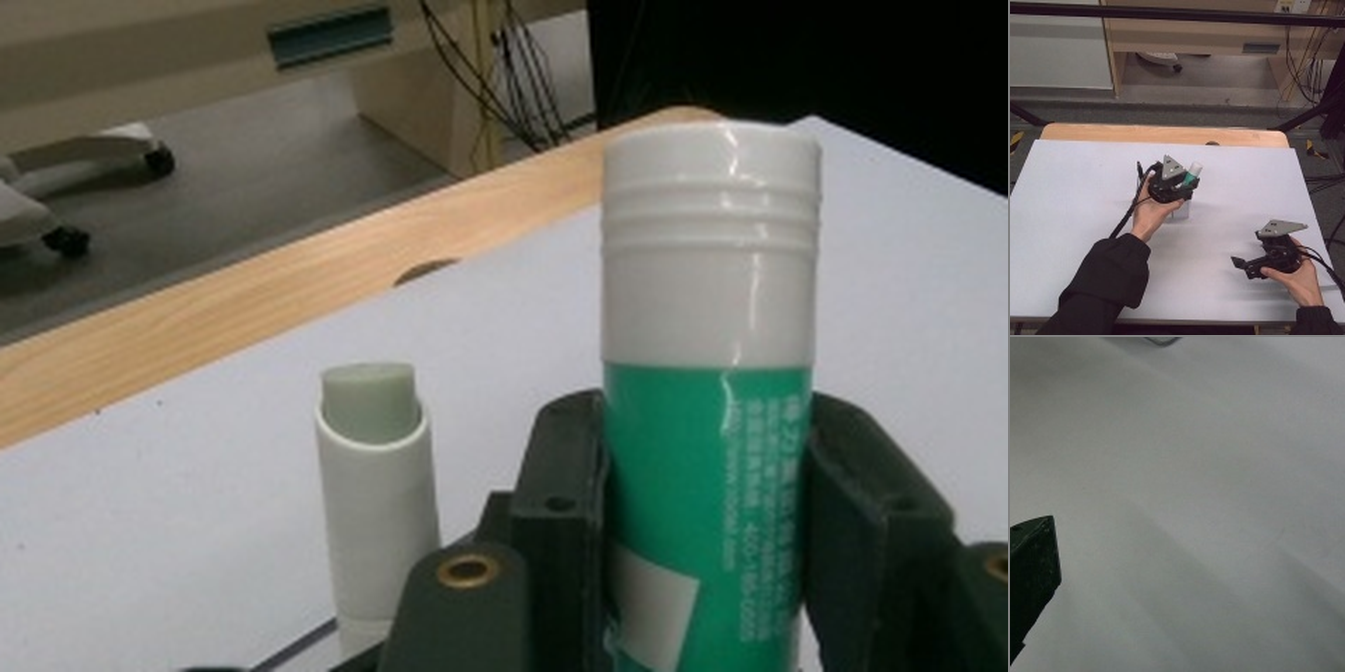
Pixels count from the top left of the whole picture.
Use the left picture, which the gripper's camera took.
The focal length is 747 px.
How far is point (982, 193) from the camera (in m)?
0.393
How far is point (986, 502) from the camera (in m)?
0.240
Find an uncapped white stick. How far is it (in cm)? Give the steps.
Location: (376, 488)
Endpoints: (326, 513), (435, 502)
Apparent span = √((435 - 326)² + (513 - 502)²) = 110 px
Physical span ≈ 1.2 cm
Depth = focal length · physical span / apparent span = 747 · 1.2 / 110 = 8.1 cm
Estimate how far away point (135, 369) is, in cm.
31.1
